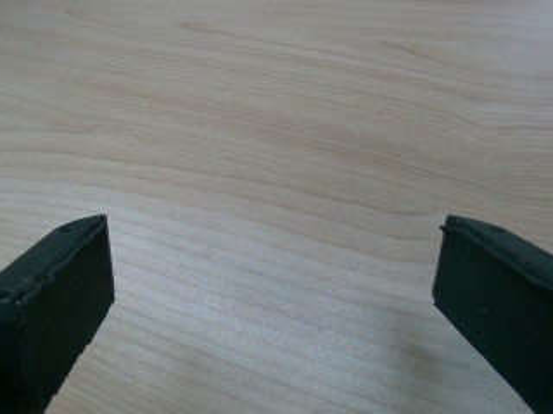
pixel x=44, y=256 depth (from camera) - 2.7 inches.
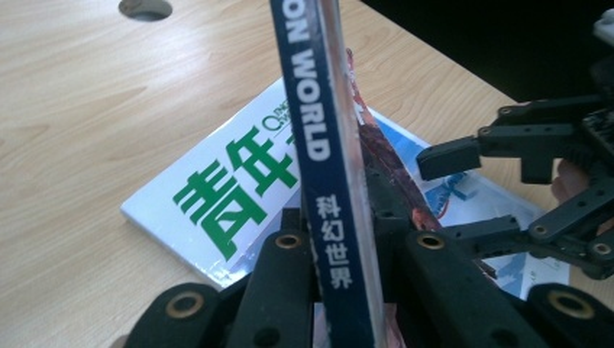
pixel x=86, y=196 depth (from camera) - 7.6 inches.
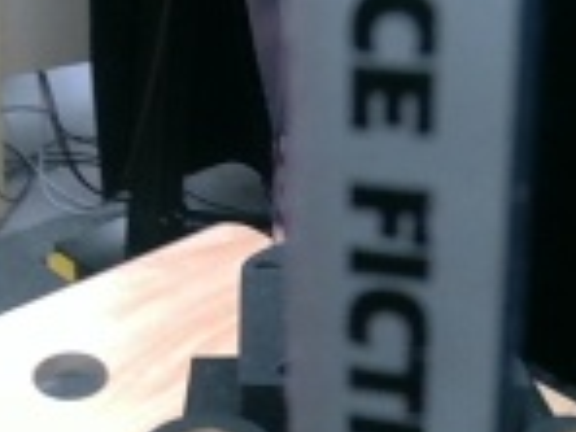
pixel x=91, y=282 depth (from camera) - 25.6 inches.
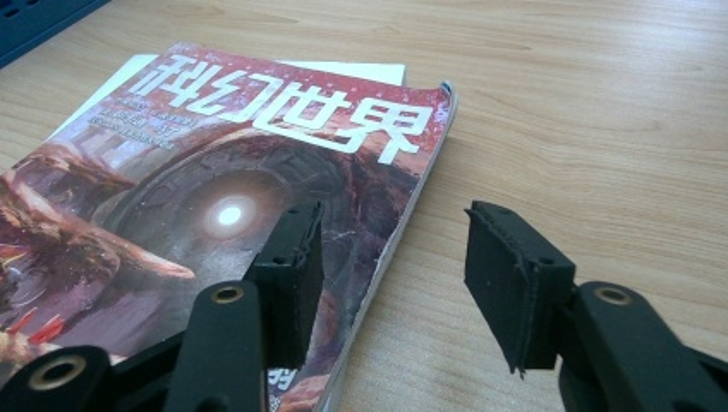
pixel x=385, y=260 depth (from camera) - 5.3 inches.
